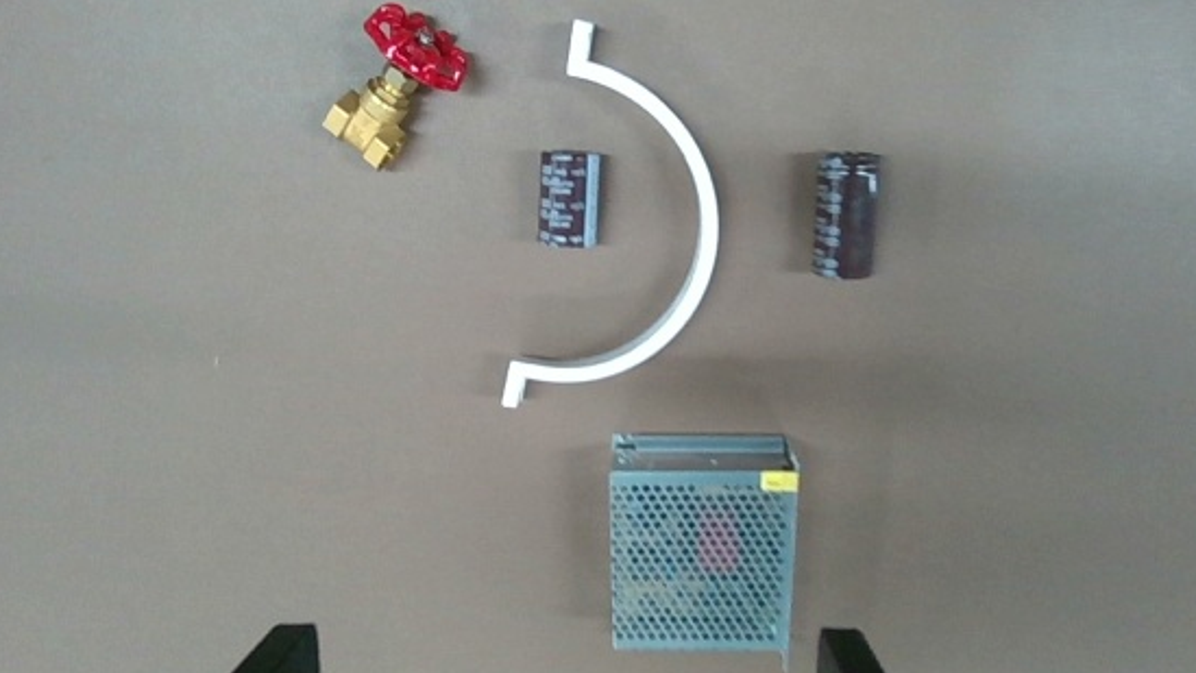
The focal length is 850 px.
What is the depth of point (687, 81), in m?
0.42
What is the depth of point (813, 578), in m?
0.50
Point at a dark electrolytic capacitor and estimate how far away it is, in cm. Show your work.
Pixel: (848, 177)
Endpoints: (843, 278), (849, 154)
Apparent span = √((849 − 843)² + (278 − 154)²) = 124 px
Actual span ≈ 6.1 cm
Depth = focal length × actual span ÷ apparent span = 850 × 6.1 ÷ 124 = 41.8 cm
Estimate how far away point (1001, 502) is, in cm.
48.5
